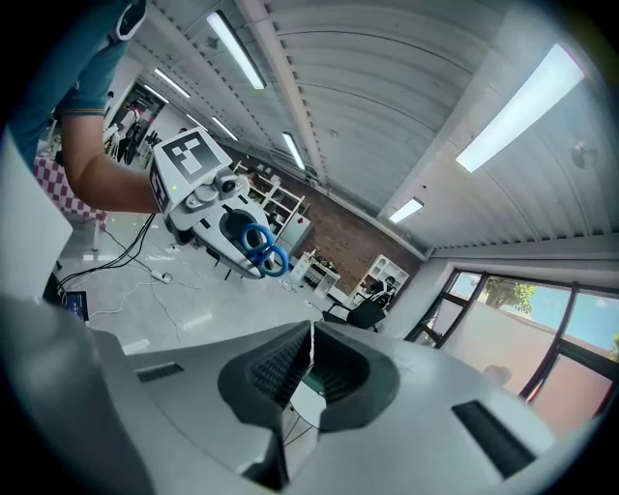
3D dist the surface at 431,161 to the surface at 310,231 (m):
4.10
the surface at 304,294 camera distance (m):
3.93
closer one (the surface at 310,231, the surface at 182,289):
surface at 182,289
farther from viewpoint the surface at 416,133 vs the surface at 375,307:
surface at 375,307
depth to the surface at 377,157 (m):
2.38
estimated depth of the surface at 431,161 (m):
1.65
dist the surface at 304,294 to the surface at 375,307 (m):
2.10
